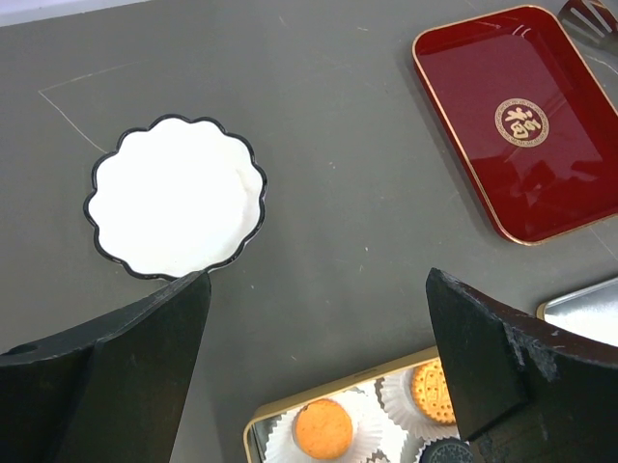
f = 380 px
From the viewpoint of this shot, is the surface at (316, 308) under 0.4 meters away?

Yes

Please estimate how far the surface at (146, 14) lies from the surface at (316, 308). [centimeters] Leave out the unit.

35.8

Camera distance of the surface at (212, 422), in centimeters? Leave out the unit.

29.3

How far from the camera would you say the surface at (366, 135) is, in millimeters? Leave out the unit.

369

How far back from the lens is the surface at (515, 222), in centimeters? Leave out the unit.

34.6

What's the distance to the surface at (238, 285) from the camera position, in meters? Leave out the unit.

0.324

